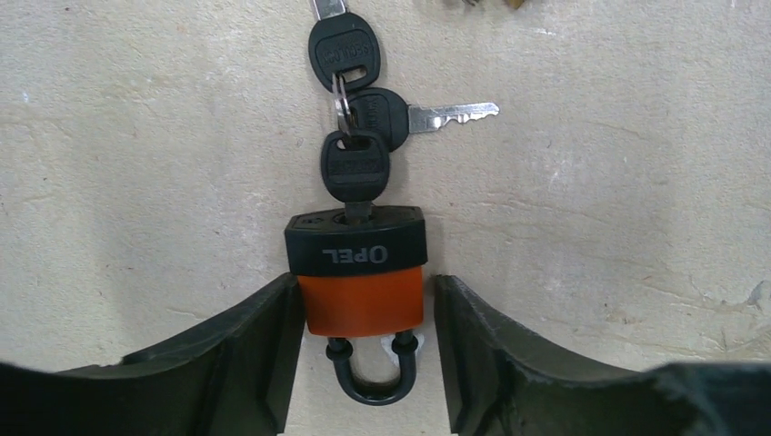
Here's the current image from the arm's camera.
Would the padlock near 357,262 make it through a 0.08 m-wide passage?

Yes.

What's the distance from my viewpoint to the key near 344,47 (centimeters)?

Depth: 12.4 cm.

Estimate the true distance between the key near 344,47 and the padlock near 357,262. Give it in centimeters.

It comes to 6.9 cm.

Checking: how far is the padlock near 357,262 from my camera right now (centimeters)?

Somewhere near 12.4 cm.

